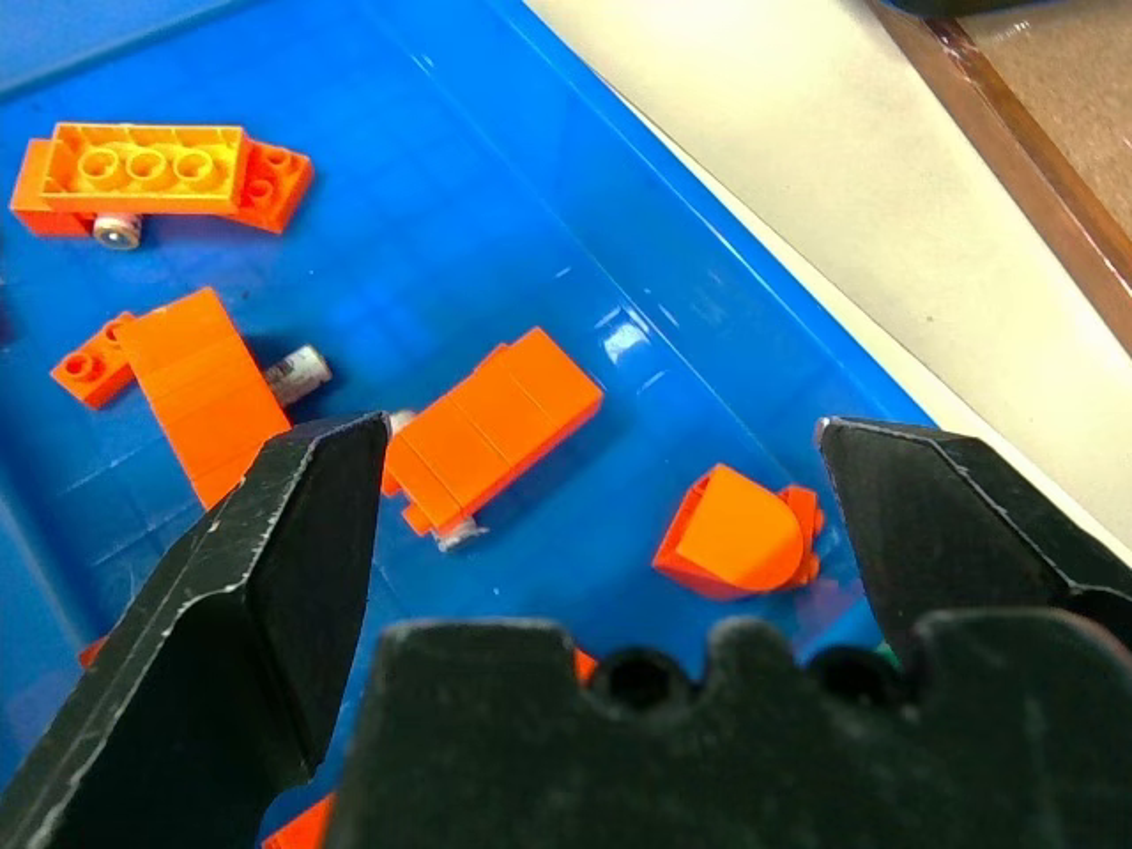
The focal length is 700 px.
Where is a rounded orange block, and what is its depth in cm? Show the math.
Pixel: (736, 533)
Edges: (726, 597), (759, 483)
Apparent span = √((759 - 726)² + (597 - 483)²) = 119 px
True span ≈ 3.2 cm
Distance from the camera = focal length × true span / apparent span = 700 × 3.2 / 119 = 18.8 cm
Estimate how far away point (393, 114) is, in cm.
27.3
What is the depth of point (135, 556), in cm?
20.0
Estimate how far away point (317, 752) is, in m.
0.068
